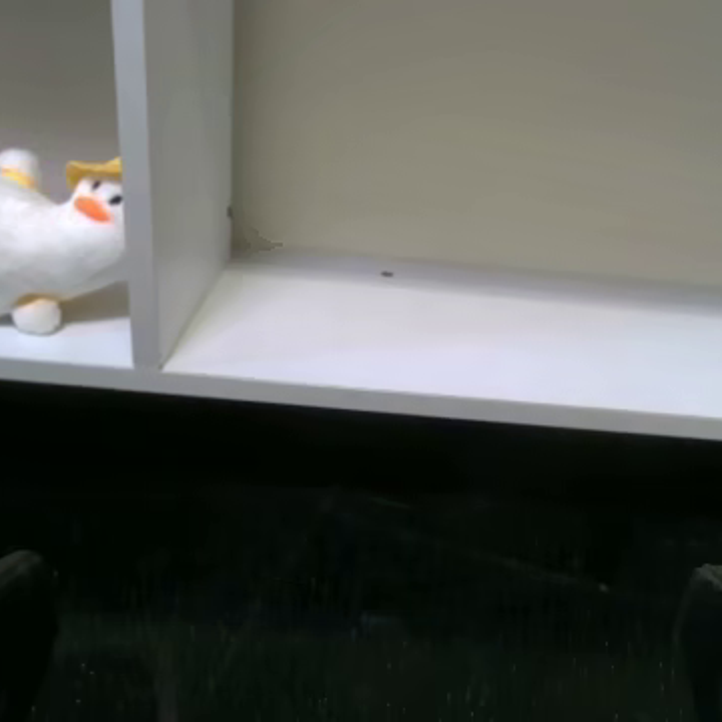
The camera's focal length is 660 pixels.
To centre the white duck in the photo, should the camera be panned left or right?
a: left
b: right
=> a
Someone who gets it right says the white duck is on which side of the gripper in the camera view, left or right?
a: right
b: left
=> b
